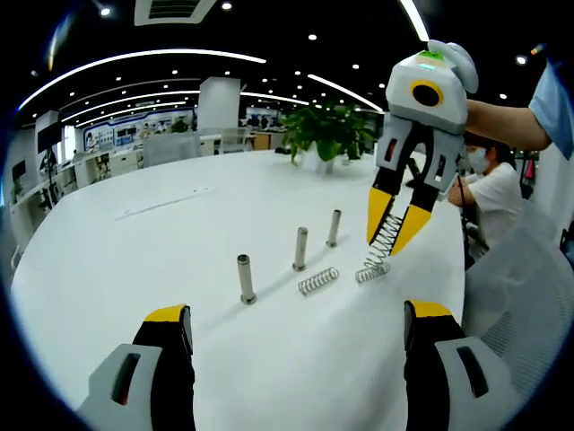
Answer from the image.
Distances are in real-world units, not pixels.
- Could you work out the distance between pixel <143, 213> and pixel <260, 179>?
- About 370 mm.
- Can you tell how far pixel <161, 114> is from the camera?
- Roughly 4411 mm.
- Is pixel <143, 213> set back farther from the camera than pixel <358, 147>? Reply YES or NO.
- NO
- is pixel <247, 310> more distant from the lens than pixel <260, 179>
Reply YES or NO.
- NO
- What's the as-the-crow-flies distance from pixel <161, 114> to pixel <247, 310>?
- Estimated: 6970 mm.
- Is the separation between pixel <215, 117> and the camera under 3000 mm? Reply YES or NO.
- NO
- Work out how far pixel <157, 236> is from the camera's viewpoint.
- The depth is 270 mm.
